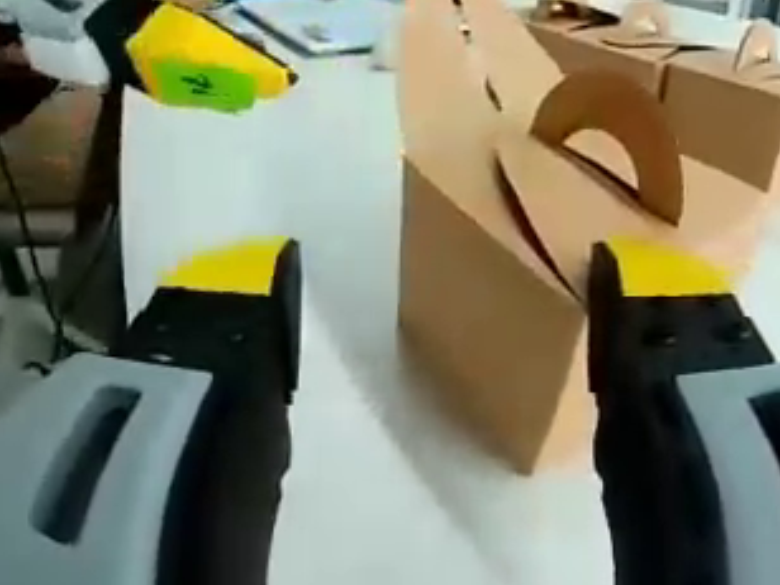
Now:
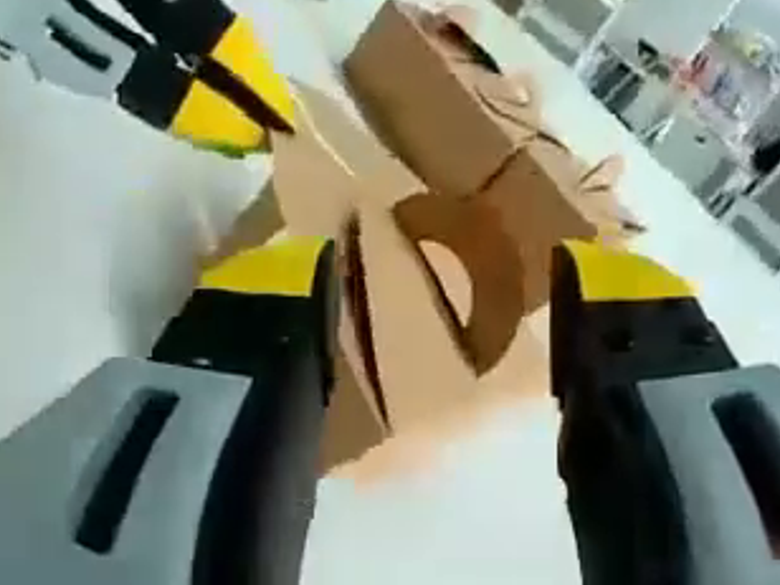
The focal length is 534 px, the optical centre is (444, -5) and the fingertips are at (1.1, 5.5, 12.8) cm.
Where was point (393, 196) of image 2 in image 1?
[529, 120]
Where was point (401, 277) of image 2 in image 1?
[553, 175]
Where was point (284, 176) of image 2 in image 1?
[420, 151]
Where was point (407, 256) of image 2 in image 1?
[555, 158]
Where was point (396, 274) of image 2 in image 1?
[547, 176]
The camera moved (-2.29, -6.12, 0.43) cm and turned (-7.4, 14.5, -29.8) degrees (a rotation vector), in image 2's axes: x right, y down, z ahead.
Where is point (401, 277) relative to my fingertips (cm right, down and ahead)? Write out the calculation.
Match in image 1: (553, 175)
Lens distortion: too large to triangulate
Depth by eye ~ 16.1 cm
Right of the camera ~ -1.4 cm
Down from the camera ~ 9.5 cm
Offset = (right, down, depth) - fingertips = (-1.4, 9.5, 16.1) - (1.1, 5.5, 12.8) = (-2.5, 4.0, 3.3) cm
Between the fingers? no
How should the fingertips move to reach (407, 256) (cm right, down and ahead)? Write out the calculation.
Match in image 1: (555, 158)
Lens distortion: too large to triangulate
Depth by eye ~ 17.3 cm
Right of the camera ~ -1.3 cm
Down from the camera ~ 9.3 cm
Offset = (right, down, depth) - fingertips = (-1.3, 9.3, 17.3) - (1.1, 5.5, 12.8) = (-2.4, 3.8, 4.5) cm
Between the fingers? no
